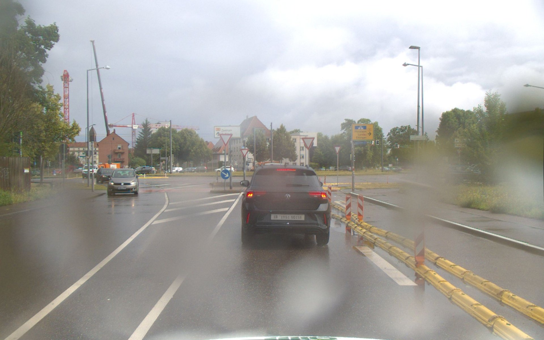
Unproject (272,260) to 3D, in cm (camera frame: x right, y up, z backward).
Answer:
(-8, -164, -843)

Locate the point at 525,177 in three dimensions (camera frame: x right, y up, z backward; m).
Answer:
(15.86, -0.60, -29.17)

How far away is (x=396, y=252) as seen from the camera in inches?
281

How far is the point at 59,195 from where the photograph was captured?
2527 centimetres

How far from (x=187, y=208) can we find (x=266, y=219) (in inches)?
375

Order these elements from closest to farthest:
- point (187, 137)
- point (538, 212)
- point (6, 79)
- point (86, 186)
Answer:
point (538, 212) → point (6, 79) → point (187, 137) → point (86, 186)

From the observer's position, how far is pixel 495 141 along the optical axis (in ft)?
100

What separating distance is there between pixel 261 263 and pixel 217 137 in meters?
24.1

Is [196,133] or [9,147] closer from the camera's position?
[9,147]

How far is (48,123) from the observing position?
41.4 m

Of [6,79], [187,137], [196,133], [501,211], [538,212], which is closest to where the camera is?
[538,212]

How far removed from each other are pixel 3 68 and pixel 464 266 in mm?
23598

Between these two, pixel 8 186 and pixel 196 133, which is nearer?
pixel 8 186

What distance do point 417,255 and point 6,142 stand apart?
23.0 m

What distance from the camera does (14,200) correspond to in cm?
2020

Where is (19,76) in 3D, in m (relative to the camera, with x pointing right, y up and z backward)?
(-12.98, 4.34, -23.10)

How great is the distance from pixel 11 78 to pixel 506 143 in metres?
29.4

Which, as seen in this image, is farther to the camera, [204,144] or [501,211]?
[204,144]

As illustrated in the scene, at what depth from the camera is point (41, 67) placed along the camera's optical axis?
2999 centimetres

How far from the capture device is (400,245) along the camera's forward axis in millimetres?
8435

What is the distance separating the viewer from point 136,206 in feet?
92.8

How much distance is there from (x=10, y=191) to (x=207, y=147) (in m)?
13.3

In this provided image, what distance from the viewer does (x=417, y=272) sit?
6928 mm
